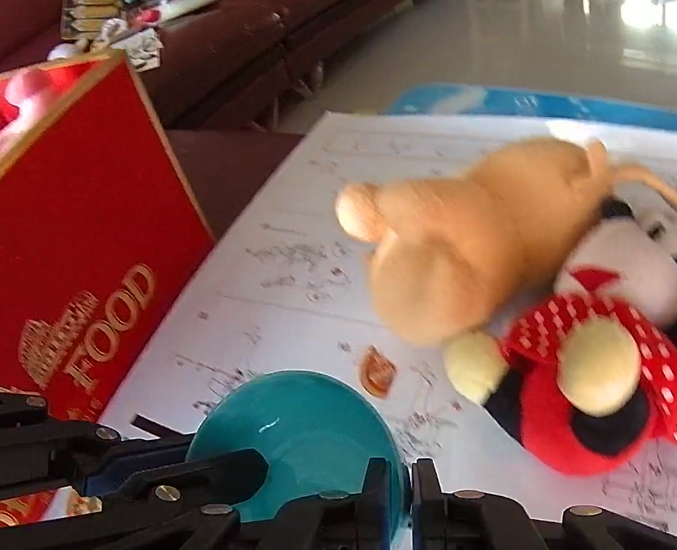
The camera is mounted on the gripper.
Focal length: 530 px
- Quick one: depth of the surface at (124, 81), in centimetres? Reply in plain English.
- Seen from the camera, the surface at (124, 81) lies at a depth of 37.4 cm.
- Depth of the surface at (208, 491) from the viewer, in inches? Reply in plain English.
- The surface at (208, 491) appears at a camera distance of 6.0 in.
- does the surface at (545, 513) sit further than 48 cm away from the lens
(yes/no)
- No
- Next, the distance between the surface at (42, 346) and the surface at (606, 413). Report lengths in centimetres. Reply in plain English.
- The surface at (606, 413) lies at a distance from the surface at (42, 346) of about 36.6 cm.
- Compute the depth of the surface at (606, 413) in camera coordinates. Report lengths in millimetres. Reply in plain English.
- The surface at (606, 413) sits 208 mm from the camera.
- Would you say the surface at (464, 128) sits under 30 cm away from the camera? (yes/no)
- No
